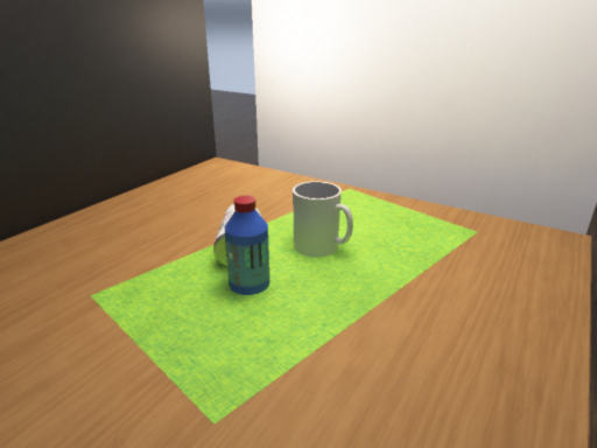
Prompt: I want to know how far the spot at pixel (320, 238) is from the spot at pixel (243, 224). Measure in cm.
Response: 16.5 cm

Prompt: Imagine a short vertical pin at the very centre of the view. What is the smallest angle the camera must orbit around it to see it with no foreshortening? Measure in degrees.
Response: 26 deg

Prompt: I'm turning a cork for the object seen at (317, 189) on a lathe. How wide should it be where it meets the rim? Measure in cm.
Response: 7.3 cm

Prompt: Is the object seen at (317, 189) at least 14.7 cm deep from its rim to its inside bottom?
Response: no

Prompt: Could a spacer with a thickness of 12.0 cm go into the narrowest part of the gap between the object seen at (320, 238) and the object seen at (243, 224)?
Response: no

